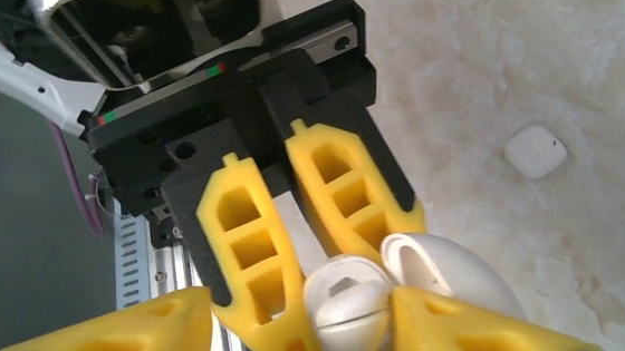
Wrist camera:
Q1. Quick one: depth of the open lid at column 444, row 261? (Unit: m) Roughly is fine.
A1. From the viewpoint of this photo, the open lid at column 444, row 261 is 0.09 m away.

Q2. Quick one: depth of the earbud at column 349, row 311? (Unit: m) Roughly is fine.
A2. From the viewpoint of this photo, the earbud at column 349, row 311 is 0.09 m away.

Q3. sideways offset the earbud at column 349, row 311 vs gripper
(Unit: m) Roughly is fine.
A3. The left-right offset of the earbud at column 349, row 311 with respect to the end effector is 0.01 m to the right.

Q4. In the gripper's frame, what's the up/down move from the current aim to the open lid at column 444, row 261? (Unit: m) Roughly is fine.
A4. According to the wrist camera, the open lid at column 444, row 261 sits relative to the claw's center line at 0.01 m up.

Q5. Sideways move to line up with the open lid at column 444, row 261, please. (Unit: m) Roughly is fine.
A5. The lateral offset of the open lid at column 444, row 261 from the gripper fingertips is 0.03 m to the right.

